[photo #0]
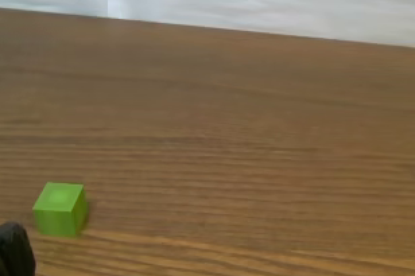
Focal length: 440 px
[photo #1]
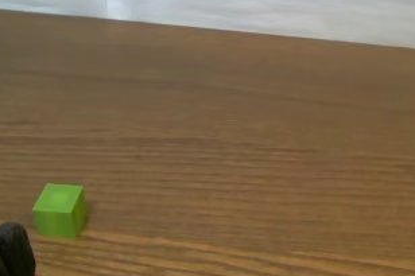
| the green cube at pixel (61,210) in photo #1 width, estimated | 1.4 inches. |
